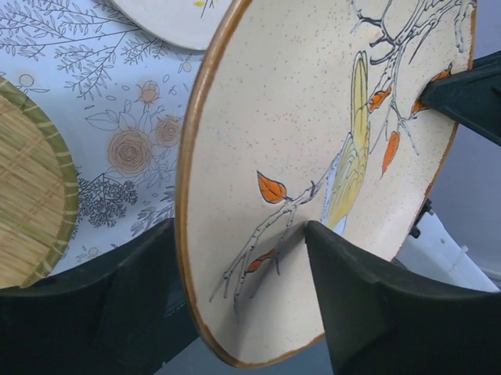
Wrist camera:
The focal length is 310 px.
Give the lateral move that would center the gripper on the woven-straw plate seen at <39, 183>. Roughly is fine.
I'd say 14 cm left.
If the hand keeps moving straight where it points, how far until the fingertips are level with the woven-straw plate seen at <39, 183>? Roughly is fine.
Something like 6 cm.
